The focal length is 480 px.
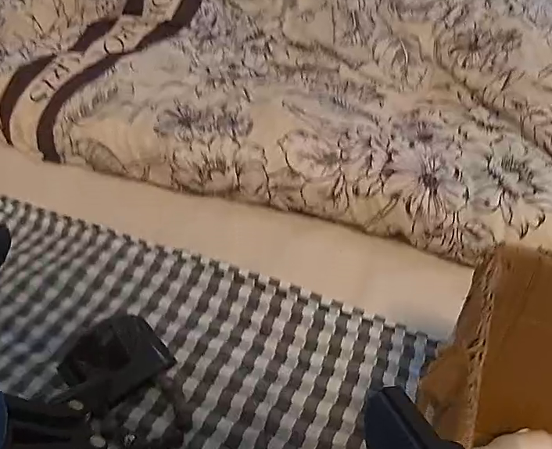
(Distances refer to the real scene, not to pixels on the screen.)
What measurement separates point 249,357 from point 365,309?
0.114m

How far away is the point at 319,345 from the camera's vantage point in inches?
14.07

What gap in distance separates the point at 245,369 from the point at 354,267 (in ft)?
0.524

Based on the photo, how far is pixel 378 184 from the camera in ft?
1.510

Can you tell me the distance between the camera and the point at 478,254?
0.442m

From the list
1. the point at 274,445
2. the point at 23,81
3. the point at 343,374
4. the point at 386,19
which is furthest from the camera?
the point at 386,19

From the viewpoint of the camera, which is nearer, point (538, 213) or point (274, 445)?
point (274, 445)

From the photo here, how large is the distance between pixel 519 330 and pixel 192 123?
40.4 centimetres

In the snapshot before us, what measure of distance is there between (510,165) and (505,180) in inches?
0.97

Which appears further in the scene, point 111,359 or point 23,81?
point 23,81

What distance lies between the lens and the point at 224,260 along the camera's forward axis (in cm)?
43.7

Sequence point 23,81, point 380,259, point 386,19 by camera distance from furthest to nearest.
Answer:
point 386,19
point 23,81
point 380,259

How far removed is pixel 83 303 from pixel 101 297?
0.054ft

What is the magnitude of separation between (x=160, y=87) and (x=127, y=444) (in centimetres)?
45.9

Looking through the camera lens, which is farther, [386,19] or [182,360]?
[386,19]

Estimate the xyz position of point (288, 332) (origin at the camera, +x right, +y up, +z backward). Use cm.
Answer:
(1.1, -8.3, -36.7)

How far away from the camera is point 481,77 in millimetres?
604

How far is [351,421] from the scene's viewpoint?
304 mm

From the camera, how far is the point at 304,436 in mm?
292

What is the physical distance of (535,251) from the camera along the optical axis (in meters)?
0.229

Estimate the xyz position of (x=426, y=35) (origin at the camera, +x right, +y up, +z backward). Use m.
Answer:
(0.239, 0.287, -0.678)

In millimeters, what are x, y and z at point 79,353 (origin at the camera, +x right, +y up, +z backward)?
(-125, -83, -284)

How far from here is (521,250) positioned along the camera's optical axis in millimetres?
229
